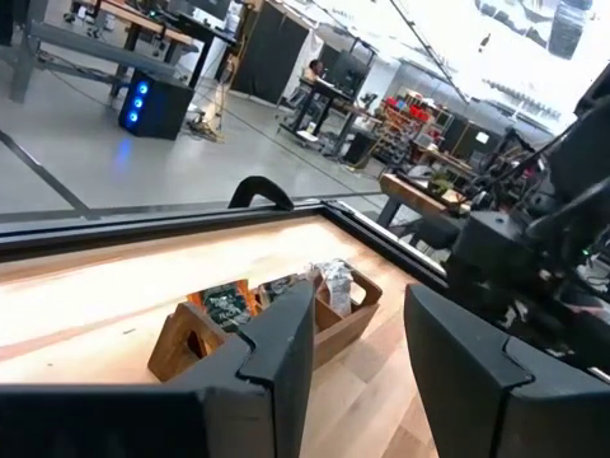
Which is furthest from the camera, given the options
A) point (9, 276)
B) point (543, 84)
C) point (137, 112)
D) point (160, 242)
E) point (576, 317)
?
point (543, 84)

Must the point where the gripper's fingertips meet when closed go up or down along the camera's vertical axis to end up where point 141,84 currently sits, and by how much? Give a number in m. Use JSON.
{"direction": "up", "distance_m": 1.009}

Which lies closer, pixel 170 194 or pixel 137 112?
pixel 170 194

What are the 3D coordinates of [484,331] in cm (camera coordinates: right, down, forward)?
(3.3, 1.9, 7.4)

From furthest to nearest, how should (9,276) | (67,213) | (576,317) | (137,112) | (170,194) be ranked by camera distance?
1. (137,112)
2. (170,194)
3. (67,213)
4. (9,276)
5. (576,317)

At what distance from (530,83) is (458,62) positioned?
0.793 meters

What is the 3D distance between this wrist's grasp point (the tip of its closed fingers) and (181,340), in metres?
0.253

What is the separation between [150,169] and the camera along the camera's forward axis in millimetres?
2632

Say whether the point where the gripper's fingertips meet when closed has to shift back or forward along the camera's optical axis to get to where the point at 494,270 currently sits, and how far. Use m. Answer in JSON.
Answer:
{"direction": "forward", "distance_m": 0.185}

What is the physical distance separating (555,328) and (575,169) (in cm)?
11.3

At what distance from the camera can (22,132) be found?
7.535 ft

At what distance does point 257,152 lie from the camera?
4117 millimetres

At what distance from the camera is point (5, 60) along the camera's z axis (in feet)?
8.922

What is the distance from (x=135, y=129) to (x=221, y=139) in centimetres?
110.0

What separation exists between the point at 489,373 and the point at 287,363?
0.032m

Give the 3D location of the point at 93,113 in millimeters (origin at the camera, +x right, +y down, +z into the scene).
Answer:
(-1515, -826, 3045)

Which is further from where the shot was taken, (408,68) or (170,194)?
(408,68)

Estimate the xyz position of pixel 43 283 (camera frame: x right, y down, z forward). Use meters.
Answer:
(-0.214, 0.044, 0.349)

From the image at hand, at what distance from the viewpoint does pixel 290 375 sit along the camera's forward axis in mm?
69

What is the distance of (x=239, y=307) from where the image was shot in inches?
13.55

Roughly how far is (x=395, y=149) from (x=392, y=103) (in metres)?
0.533

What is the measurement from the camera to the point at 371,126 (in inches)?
177.83

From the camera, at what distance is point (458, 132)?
169.04 inches

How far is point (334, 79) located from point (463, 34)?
4.797 ft

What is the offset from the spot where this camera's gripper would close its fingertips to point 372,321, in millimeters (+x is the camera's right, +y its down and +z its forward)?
(78, 108, 456)

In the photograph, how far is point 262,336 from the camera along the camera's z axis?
7.5 cm

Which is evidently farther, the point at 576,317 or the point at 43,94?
the point at 43,94
